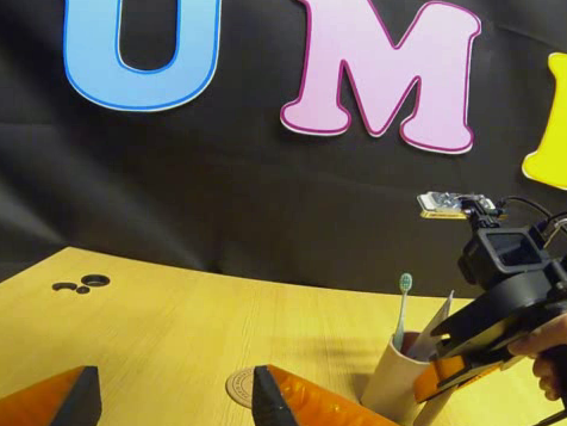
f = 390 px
- the spot at pixel [94, 137] depth estimate: 625 mm.
- the spot at pixel [375, 164] depth estimate: 678 mm.
- the spot at pixel [354, 117] depth estimate: 640 mm.
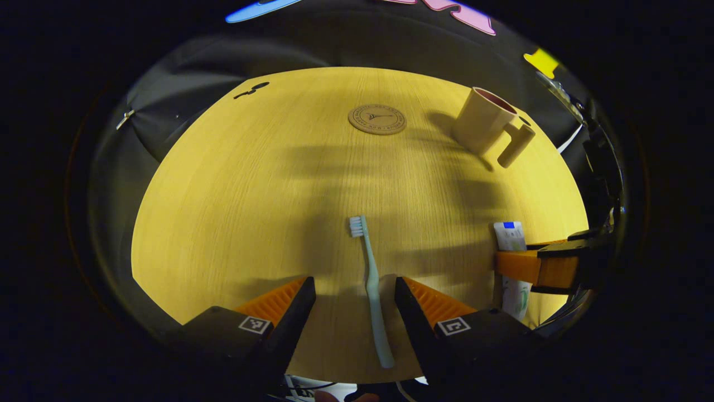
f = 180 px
- the spot at pixel [449, 200] depth estimate: 190 mm.
- the spot at pixel [285, 195] depth estimate: 190 mm.
- the spot at pixel [500, 203] depth estimate: 188 mm.
